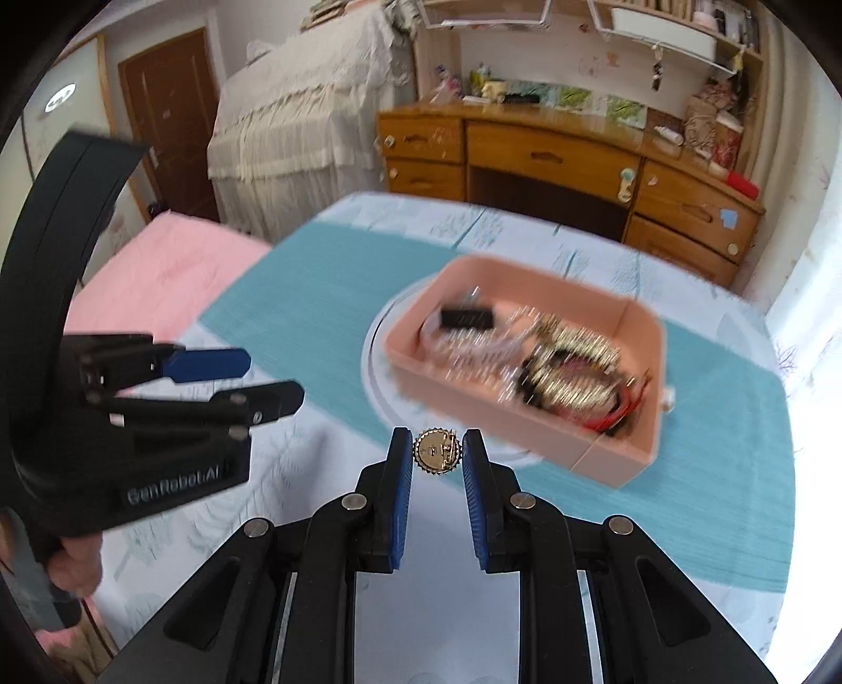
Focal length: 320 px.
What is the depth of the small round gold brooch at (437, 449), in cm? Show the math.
Actual size ≈ 1.8 cm
Opposite edges: (437, 428), (437, 474)
Apparent size = 474 − 428 = 46 px
Depth = focal length × actual size / apparent size = 320 × 1.8 / 46 = 12.5 cm
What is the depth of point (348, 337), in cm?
27.1
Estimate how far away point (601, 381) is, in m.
0.198
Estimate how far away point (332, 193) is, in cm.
109.3
